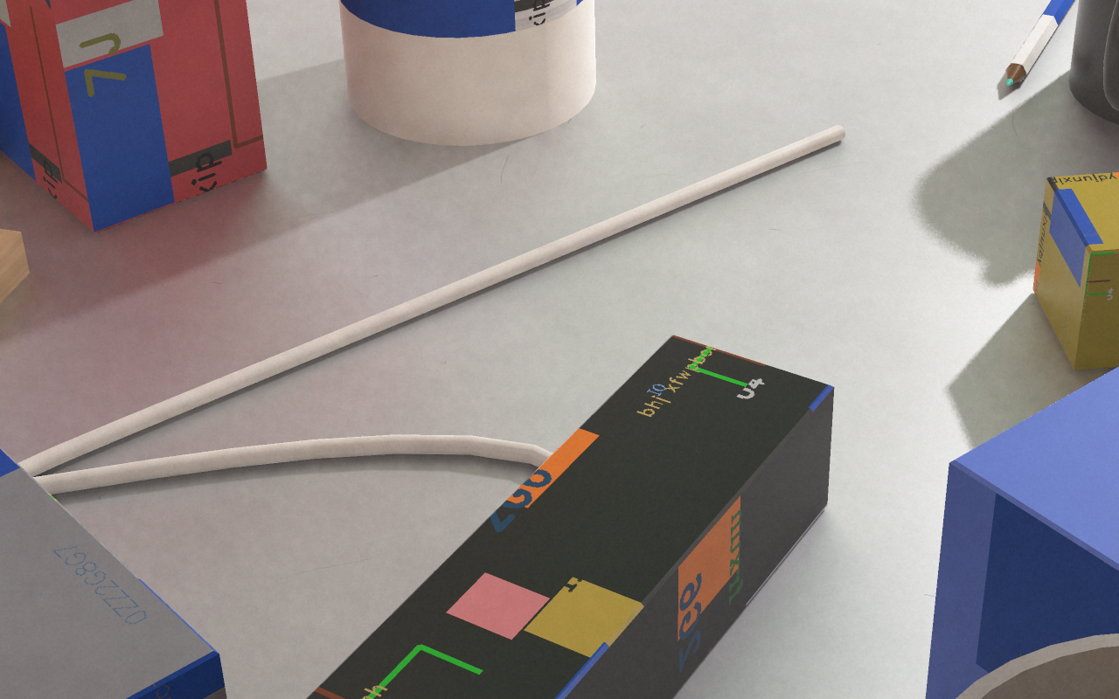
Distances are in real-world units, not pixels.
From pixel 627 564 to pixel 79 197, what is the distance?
275 millimetres

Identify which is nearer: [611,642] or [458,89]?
[611,642]

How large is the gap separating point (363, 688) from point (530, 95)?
30.7cm

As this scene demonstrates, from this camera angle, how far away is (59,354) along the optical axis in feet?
1.951

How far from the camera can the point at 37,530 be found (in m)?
0.456

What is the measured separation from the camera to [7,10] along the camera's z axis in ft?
2.088

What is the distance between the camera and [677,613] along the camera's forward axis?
45.9 centimetres

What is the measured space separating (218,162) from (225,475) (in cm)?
15.5

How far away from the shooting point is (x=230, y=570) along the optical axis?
1.685 feet

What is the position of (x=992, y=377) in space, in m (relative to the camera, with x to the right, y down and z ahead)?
(0.121, 0.008, 0.572)

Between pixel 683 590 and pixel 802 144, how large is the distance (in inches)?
9.99

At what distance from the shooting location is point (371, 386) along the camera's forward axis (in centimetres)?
57.7

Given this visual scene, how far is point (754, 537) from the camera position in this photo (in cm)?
48.7

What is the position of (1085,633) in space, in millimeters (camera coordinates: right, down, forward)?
(106, 57, 414)

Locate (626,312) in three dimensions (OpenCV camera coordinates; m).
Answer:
(0.020, -0.011, 0.604)

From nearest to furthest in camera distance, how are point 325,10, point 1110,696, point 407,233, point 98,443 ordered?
point 1110,696, point 98,443, point 407,233, point 325,10

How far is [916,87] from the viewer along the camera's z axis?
2.346ft

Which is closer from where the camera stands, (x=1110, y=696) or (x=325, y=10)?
(x=1110, y=696)

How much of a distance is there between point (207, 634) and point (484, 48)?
0.821ft

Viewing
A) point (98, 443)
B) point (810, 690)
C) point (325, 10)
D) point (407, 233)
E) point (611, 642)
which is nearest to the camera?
point (611, 642)

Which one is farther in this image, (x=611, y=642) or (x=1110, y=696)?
(x=611, y=642)

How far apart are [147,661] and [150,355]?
0.613ft

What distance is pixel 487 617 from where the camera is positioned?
17.26 inches
